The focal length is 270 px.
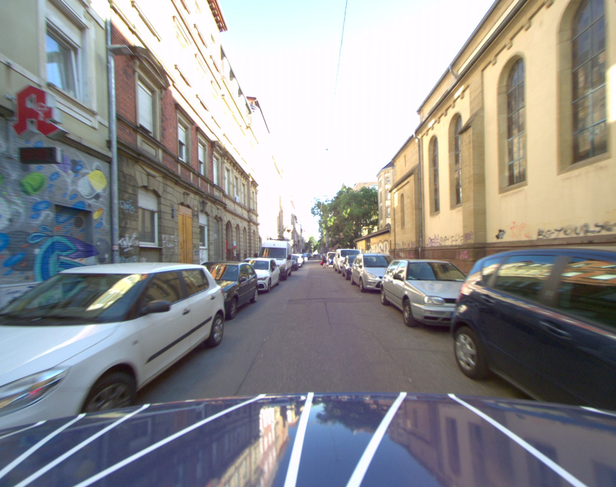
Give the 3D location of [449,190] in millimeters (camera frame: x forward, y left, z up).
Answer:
(13665, -7023, 2617)

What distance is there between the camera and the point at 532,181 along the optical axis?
330 inches

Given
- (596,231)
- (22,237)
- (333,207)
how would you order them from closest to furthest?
1. (22,237)
2. (596,231)
3. (333,207)

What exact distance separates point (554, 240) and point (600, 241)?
1.25 metres

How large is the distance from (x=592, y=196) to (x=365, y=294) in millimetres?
6928

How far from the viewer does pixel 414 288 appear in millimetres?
5875

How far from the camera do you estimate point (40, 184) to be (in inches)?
233

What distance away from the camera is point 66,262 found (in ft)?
21.6

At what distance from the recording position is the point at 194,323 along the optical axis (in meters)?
3.93

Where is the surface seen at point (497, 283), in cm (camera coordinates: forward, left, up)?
(307, -215, -46)

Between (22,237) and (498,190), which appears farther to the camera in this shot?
(498,190)

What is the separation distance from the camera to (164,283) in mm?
3694

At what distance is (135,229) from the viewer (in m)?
8.76

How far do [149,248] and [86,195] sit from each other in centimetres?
295

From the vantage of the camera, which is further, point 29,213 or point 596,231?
point 596,231

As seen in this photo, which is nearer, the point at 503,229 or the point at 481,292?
the point at 481,292

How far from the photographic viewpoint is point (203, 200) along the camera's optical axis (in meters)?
14.4

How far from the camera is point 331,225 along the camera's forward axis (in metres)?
47.8

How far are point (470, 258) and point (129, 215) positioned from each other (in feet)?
39.7

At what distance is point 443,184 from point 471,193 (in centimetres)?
364

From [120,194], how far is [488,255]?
12.6m

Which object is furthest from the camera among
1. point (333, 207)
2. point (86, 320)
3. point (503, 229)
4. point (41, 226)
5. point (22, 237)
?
point (333, 207)

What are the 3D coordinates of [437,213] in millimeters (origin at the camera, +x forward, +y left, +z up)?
(15359, -7279, 1656)
